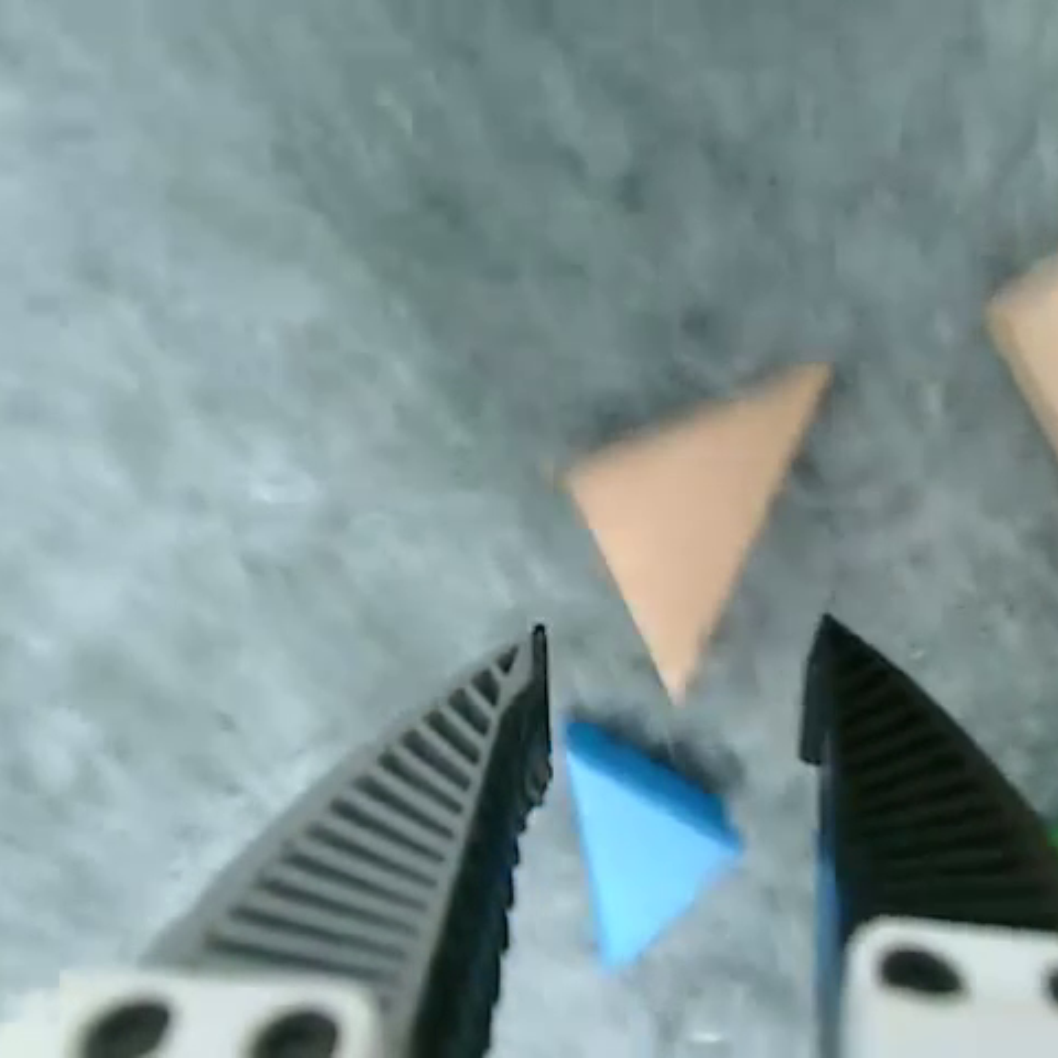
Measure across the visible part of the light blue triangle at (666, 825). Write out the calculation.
Real span ≈ 2.2 cm
Edge pixels: (581, 842), (728, 813)
Span in pixels = √((728 − 581)² + (842 − 813)²) = 150 px
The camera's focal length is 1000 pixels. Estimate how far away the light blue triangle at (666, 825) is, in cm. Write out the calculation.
Depth = focal length × real span / span in pixels = 1000 × 2.2 / 150 = 14.7 cm
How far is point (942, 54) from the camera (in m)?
0.108
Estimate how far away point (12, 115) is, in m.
0.112
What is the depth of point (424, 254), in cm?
11.7
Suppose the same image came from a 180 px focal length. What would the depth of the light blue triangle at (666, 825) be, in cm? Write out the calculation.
Depth = focal length × real span / span in pixels = 180 × 2.2 / 150 = 2.6 cm
